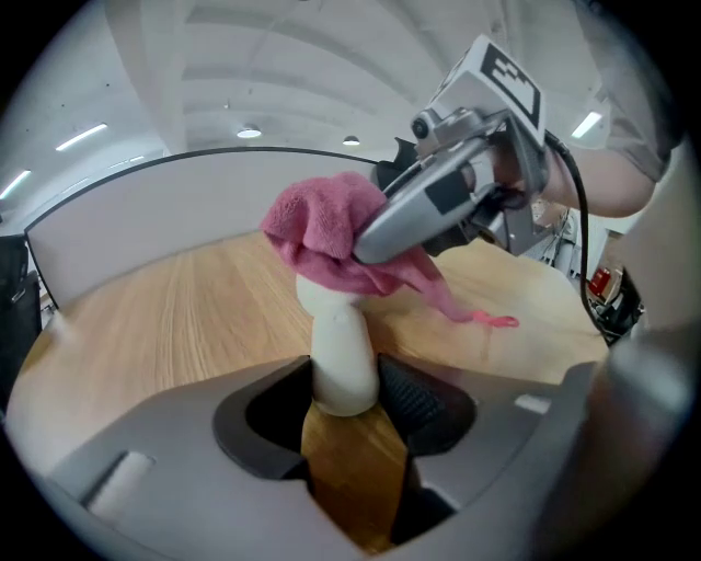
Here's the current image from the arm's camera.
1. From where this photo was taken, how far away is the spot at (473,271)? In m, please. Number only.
0.247
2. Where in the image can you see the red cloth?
(329,231)
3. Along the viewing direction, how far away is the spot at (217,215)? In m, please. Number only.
0.378
